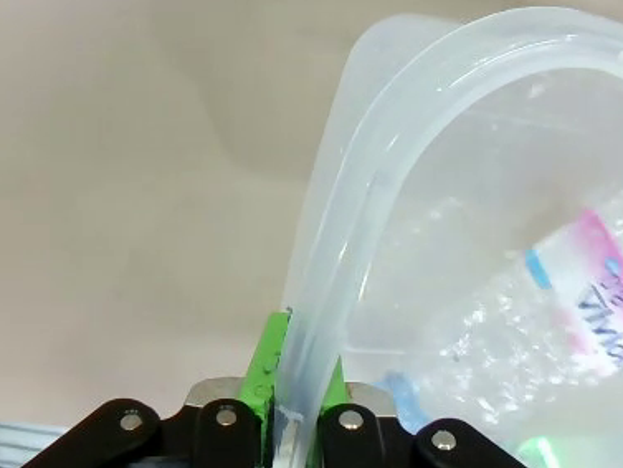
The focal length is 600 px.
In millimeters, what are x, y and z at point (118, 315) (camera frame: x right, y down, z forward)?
(-108, 46, 323)

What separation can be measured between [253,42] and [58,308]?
0.590 feet

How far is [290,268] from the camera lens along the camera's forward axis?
32.7 cm

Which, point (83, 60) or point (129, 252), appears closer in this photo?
point (83, 60)

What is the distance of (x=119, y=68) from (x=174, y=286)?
0.123 meters

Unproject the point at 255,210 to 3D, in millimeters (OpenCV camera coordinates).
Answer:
(-29, -12, 308)

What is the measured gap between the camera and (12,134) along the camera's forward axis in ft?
0.852

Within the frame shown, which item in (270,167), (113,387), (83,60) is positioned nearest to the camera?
(83,60)

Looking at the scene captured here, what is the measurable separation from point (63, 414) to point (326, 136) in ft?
0.793

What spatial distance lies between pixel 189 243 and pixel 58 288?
77mm

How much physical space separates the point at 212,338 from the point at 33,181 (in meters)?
0.137

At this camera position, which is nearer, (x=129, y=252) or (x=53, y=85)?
(x=53, y=85)

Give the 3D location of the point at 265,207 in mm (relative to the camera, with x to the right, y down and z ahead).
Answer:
(-24, -14, 308)

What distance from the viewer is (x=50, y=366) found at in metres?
0.331

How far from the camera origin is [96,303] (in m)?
0.316

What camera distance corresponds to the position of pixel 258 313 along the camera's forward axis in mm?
341

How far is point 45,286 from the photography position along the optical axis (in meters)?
0.304

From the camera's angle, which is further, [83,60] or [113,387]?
[113,387]

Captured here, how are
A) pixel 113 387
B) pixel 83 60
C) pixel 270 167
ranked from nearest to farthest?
pixel 83 60 < pixel 270 167 < pixel 113 387

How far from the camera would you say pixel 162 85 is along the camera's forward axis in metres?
0.265

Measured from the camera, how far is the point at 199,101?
0.273m

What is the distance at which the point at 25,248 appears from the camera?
29.0 cm

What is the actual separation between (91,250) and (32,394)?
0.117m
